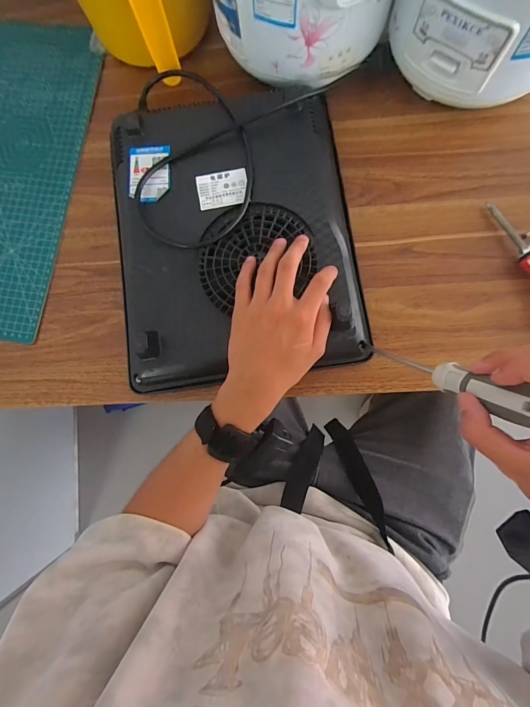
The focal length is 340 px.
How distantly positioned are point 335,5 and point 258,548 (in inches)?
20.23

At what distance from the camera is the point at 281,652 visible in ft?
0.680

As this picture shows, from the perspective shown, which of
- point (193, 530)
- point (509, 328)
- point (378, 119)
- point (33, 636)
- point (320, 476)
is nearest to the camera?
point (33, 636)

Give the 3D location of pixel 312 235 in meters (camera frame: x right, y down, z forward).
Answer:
(0.050, -0.125, 0.357)

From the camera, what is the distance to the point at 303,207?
36.2cm

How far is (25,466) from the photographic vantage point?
1.133 m

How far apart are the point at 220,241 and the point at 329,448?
38.4 cm

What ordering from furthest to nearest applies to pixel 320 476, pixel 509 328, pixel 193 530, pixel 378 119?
pixel 320 476 → pixel 378 119 → pixel 509 328 → pixel 193 530

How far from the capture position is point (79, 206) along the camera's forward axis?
1.441ft

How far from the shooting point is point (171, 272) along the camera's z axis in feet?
1.204

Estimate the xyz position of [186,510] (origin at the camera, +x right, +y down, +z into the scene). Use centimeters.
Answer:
(-7.7, 15.6, 33.3)

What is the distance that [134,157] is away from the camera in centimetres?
37.5

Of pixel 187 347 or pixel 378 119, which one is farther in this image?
pixel 378 119

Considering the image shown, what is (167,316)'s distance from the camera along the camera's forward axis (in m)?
0.367

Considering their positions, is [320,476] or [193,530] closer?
[193,530]

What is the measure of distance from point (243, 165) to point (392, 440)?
1.545 ft

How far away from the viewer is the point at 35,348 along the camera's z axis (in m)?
0.416

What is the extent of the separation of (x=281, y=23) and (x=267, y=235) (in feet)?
0.691

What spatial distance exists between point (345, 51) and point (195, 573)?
0.556m

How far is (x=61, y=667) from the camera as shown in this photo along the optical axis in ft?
0.705

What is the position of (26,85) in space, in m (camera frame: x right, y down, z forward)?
(-0.331, -0.372, 0.468)

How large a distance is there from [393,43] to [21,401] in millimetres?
622

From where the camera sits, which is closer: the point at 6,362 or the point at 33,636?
the point at 33,636
